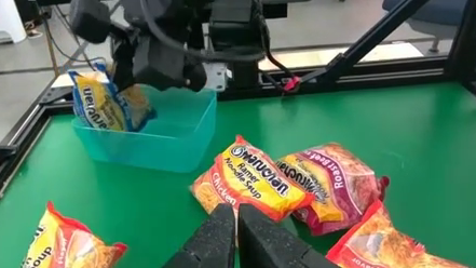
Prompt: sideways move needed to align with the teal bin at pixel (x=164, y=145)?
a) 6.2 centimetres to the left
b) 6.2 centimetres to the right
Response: a

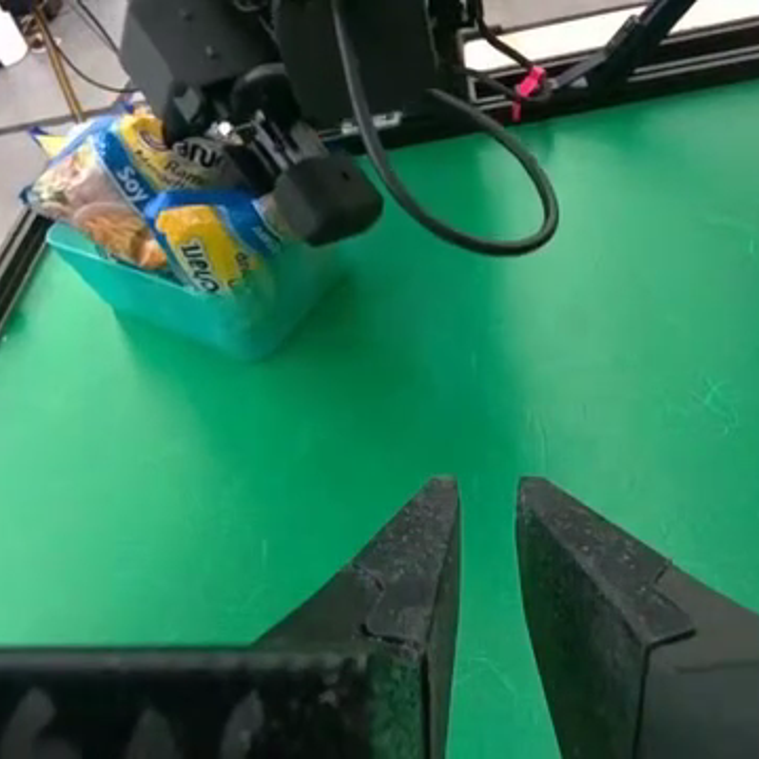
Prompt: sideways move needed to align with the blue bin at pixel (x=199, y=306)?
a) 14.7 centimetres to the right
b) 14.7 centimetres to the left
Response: b

